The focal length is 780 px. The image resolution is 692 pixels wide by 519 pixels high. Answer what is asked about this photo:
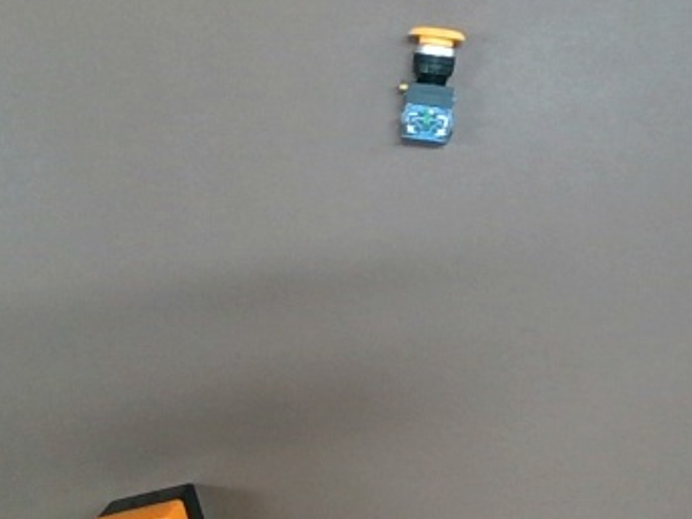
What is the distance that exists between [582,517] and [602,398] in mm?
99

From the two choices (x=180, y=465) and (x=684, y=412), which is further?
(x=180, y=465)

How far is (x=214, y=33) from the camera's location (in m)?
0.578

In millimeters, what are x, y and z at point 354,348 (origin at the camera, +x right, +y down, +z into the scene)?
(7, 68, 597)

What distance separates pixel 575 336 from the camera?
1.900ft

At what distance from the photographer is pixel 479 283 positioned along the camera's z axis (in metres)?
0.581

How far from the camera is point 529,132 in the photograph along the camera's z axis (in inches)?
22.19

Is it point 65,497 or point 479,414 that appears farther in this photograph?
point 65,497

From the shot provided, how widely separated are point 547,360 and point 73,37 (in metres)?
0.422

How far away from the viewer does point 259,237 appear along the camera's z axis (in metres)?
0.594

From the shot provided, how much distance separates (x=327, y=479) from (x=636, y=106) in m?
0.368

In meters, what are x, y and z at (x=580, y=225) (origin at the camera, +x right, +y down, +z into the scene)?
(0.174, -0.025, 0.568)

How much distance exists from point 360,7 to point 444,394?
292 mm

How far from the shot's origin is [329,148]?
1.903ft

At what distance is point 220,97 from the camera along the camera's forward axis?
584mm

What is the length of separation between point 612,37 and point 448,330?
0.797 ft

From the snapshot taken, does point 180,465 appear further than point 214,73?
Yes

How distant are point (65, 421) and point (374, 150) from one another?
1.053 feet

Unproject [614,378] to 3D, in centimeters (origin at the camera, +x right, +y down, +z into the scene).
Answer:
(20.6, 9.1, 58.0)

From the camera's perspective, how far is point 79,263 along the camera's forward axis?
2.002 ft

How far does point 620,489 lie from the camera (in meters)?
0.591
